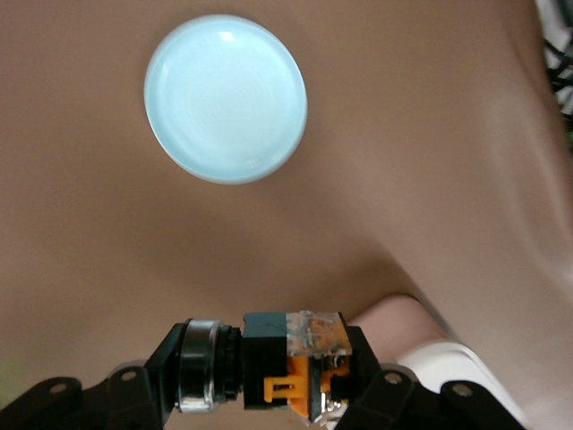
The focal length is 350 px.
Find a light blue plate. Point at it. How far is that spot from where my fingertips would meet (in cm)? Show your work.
Where the fingertips would meet: pixel (267, 350), depth ≈ 16.4 cm
Light blue plate: pixel (226, 94), depth ≈ 41.1 cm
Ahead = object depth - fingertip depth = 41.1 - 16.4 = 24.7 cm
Right of the fingertips ≈ -6.5 cm
Down from the fingertips ≈ -21.0 cm
Straight-line distance = √(ahead² + right² + down²) = √(24.7² + (-6.5)² + (-21.0)²) = 33.1 cm
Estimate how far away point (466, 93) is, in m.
0.46
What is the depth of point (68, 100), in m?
0.39
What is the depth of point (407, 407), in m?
0.10
